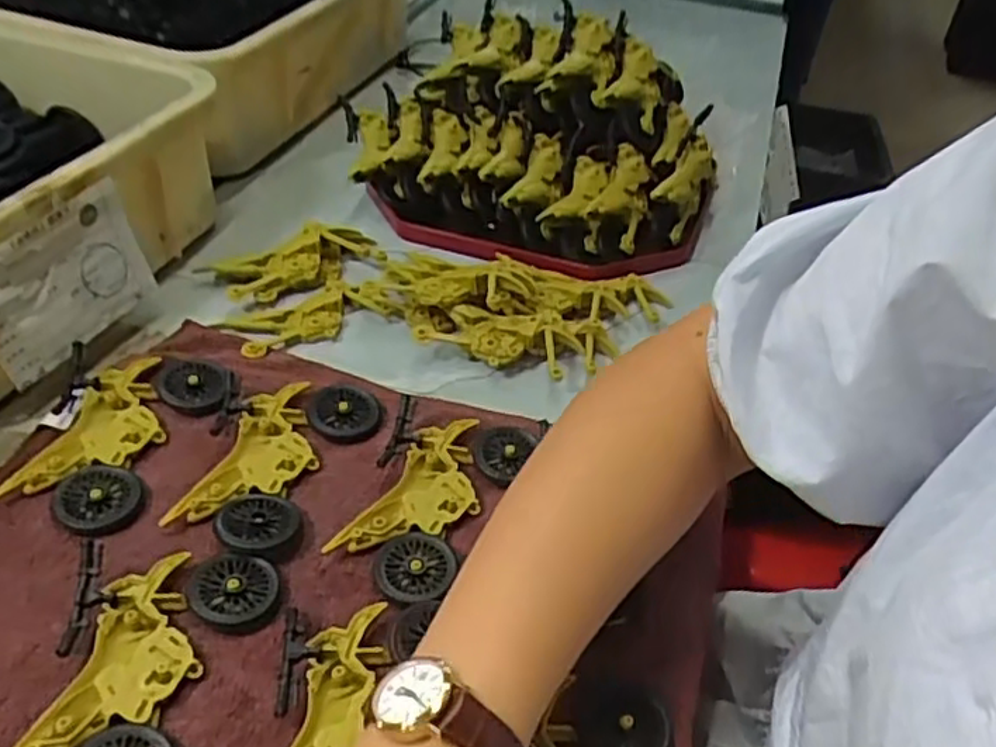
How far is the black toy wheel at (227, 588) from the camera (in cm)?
35.6
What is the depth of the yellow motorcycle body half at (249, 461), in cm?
41.6
